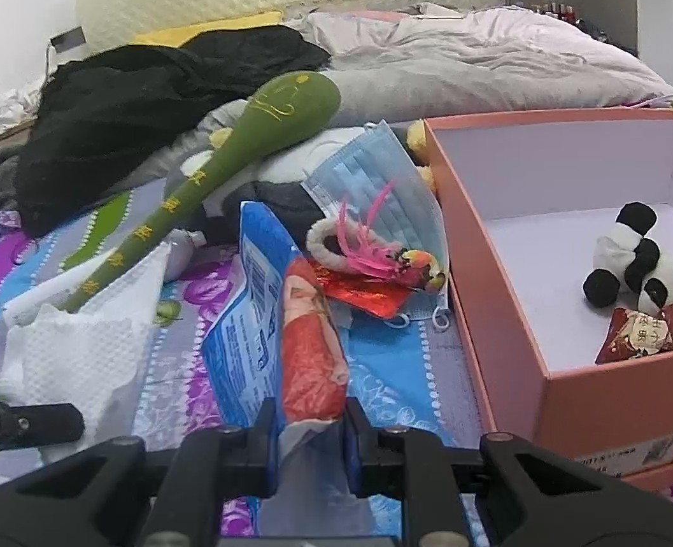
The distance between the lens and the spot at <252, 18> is 66in.
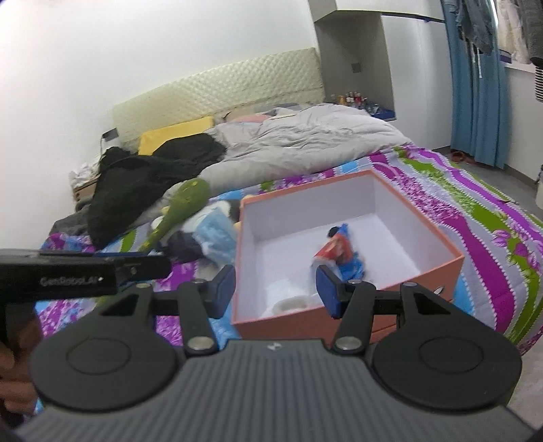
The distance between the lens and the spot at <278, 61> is 72in.
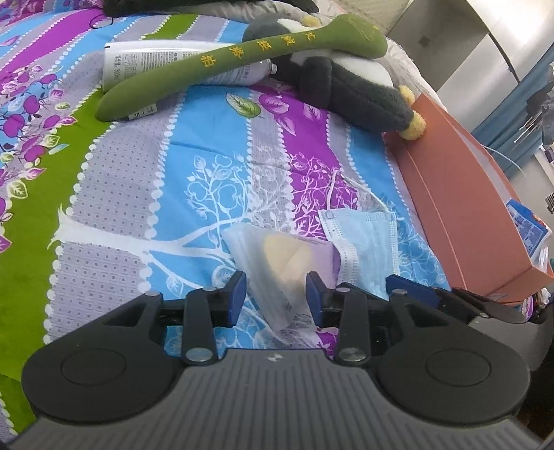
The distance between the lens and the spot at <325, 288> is 5in.
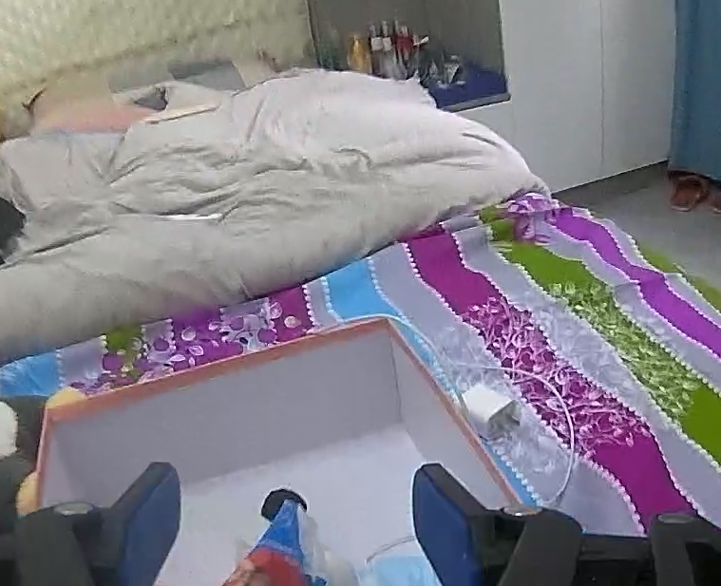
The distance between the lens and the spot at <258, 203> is 40in.
